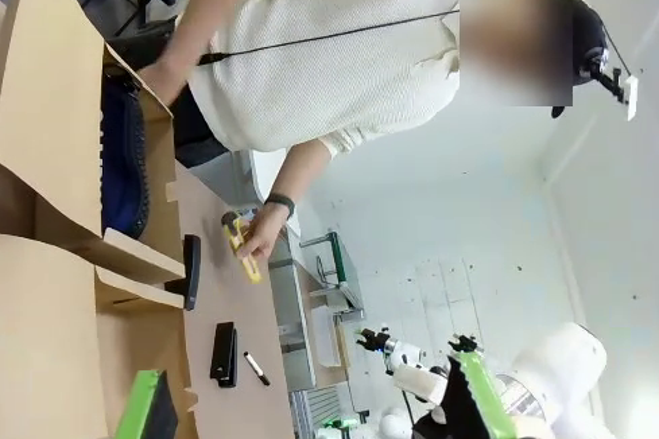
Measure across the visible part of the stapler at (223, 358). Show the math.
Physical size ≈ 12.1 cm
Edges: (222, 387), (226, 322)
Size in pixels = √((226 - 222)² + (387 - 322)²) = 65 px
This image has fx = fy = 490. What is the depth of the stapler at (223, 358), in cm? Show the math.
Depth = focal length × physical size / size in pixels = 490 × 12.1 / 65 = 91.2 cm
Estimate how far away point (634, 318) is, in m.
2.564
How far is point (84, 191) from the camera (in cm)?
41.2
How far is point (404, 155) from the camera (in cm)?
362.0
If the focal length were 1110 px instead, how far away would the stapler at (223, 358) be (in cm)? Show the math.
Depth = focal length × physical size / size in pixels = 1110 × 12.1 / 65 = 206.6 cm
